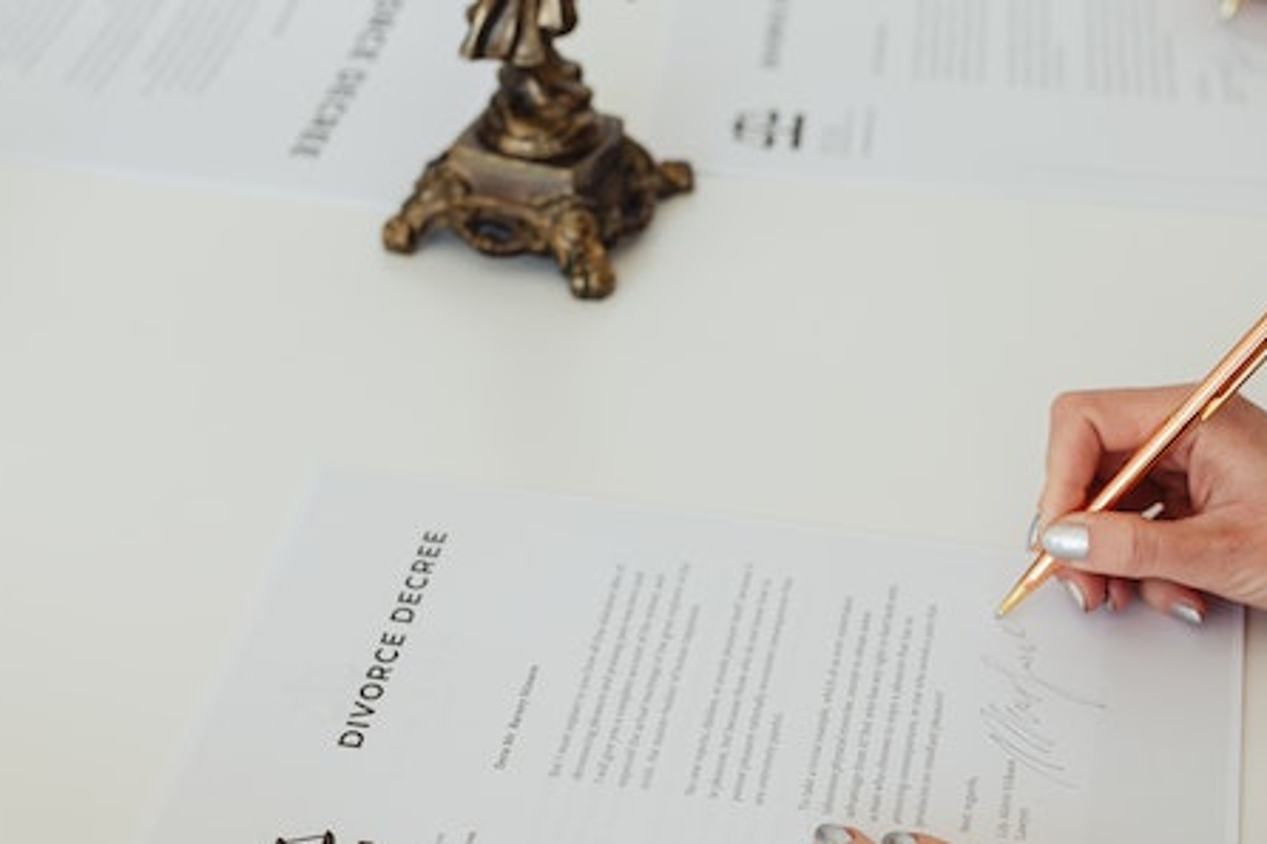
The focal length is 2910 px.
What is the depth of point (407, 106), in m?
1.00
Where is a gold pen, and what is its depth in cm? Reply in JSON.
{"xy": [1180, 424], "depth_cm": 80.3}
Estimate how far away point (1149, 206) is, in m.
0.96
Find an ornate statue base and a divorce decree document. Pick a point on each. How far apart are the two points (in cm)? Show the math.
Ornate statue base: at (544, 200), depth ≈ 92.6 cm
Divorce decree document: at (663, 754), depth ≈ 77.2 cm
Difference in the image plane ≈ 17.5 cm
Depth difference = 92.6 − 77.2 = 15.4 cm
Distance = √(difference in the image plane² + depth difference²) = √(17.5² + 15.4²) = 23.3 cm
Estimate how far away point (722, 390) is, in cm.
88.9
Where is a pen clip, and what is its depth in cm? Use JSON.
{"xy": [1251, 365], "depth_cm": 78.9}
